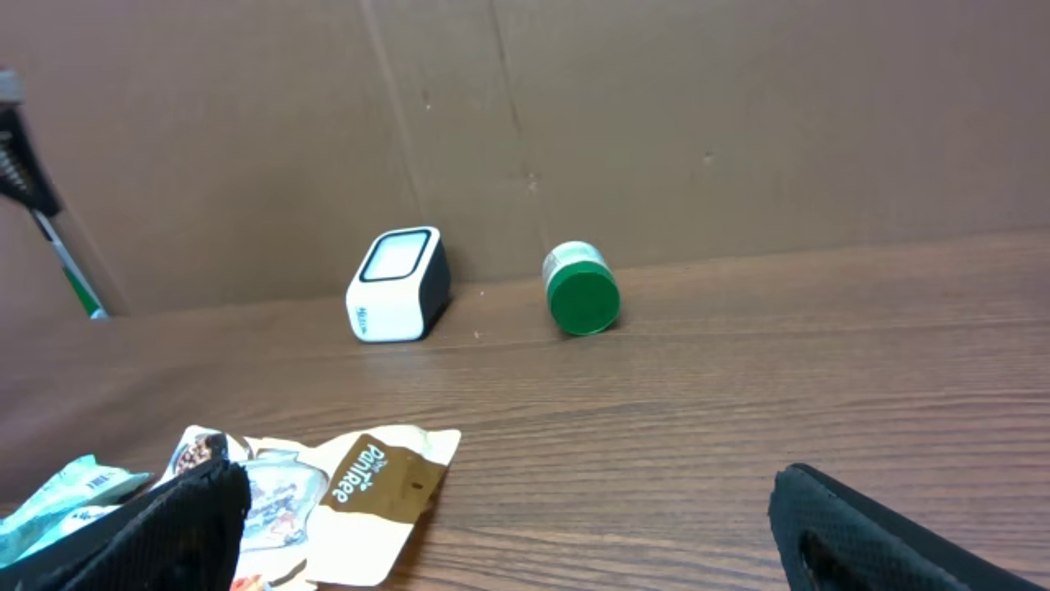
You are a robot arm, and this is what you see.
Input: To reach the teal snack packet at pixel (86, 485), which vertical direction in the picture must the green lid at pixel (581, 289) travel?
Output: down
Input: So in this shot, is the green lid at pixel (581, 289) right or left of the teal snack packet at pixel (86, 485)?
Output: right
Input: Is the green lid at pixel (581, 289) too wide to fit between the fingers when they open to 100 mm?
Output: no
